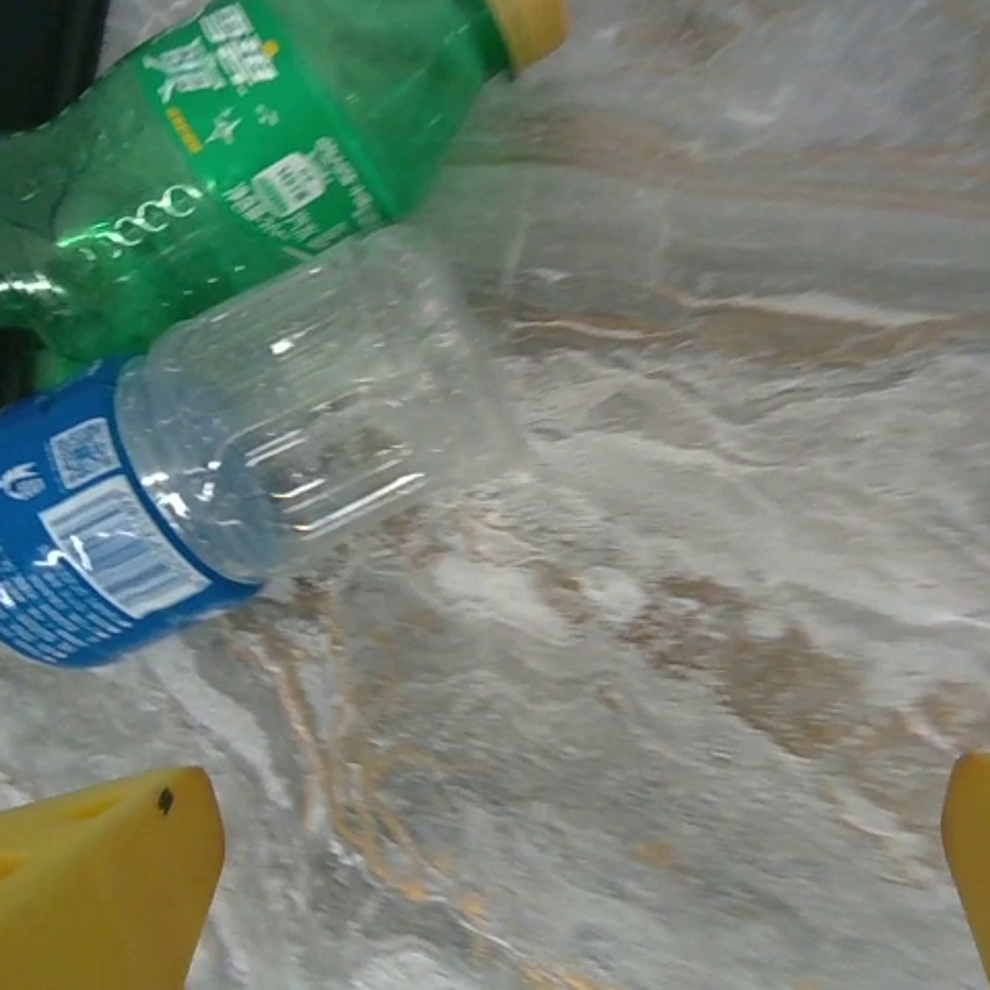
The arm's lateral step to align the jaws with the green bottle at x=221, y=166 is 0.08m left.
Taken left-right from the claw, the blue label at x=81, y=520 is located 0.10m left.
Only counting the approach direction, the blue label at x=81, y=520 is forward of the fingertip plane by 0.07m.
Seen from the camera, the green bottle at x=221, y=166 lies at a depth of 0.17m.
